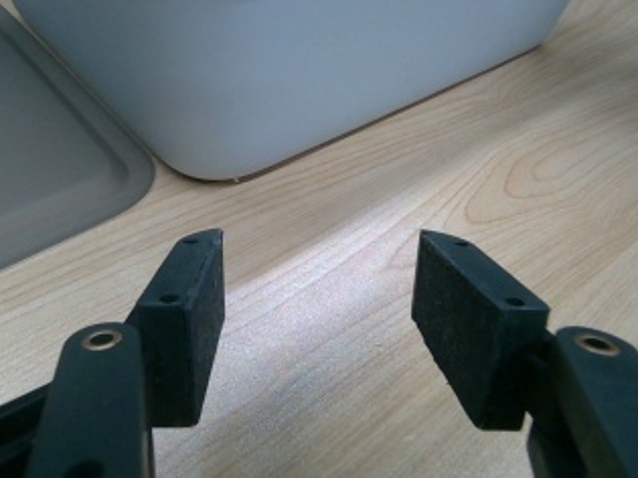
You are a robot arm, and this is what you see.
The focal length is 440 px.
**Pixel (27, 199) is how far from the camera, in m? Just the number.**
0.155

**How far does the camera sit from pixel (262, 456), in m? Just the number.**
0.113

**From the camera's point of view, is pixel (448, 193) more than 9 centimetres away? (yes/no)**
yes

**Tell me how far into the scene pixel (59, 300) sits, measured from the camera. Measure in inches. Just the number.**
5.2

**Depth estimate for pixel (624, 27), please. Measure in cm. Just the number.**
36.7

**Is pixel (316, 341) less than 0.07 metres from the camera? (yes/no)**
no

